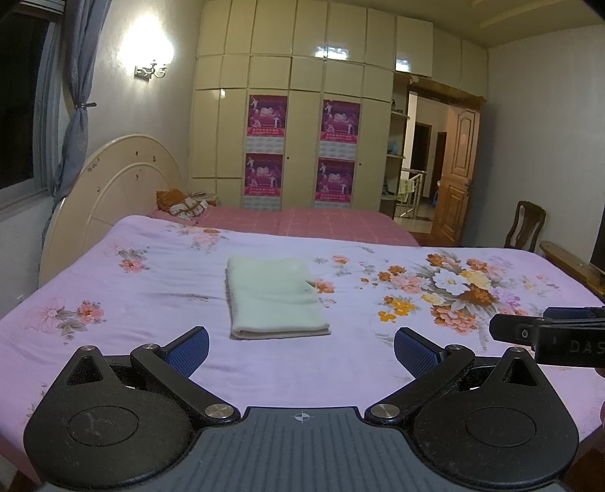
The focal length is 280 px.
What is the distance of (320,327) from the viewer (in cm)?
53.2

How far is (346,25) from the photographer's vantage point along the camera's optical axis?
211.4 centimetres

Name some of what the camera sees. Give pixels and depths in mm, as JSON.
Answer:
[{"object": "floral bedsheet", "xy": [151, 295], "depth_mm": 570}]

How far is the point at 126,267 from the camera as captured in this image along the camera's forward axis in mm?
641

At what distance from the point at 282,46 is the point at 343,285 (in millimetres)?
2701

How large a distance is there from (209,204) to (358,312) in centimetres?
241.5

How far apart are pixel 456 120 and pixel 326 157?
1.90 metres

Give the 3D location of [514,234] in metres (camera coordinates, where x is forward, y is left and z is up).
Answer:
(2.278, -2.169, 0.295)

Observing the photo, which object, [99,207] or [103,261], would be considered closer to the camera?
[103,261]

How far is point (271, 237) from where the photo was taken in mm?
925

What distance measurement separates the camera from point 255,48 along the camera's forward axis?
2217 mm

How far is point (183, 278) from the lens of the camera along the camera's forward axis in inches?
25.87

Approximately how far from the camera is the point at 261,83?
239.4cm

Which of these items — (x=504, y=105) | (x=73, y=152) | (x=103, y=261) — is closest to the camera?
(x=103, y=261)

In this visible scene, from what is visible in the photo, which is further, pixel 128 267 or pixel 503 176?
pixel 503 176

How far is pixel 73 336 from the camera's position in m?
0.40

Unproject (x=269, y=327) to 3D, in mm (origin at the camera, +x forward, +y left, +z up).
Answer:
(507, 58, -118)

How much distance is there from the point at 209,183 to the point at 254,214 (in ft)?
2.81
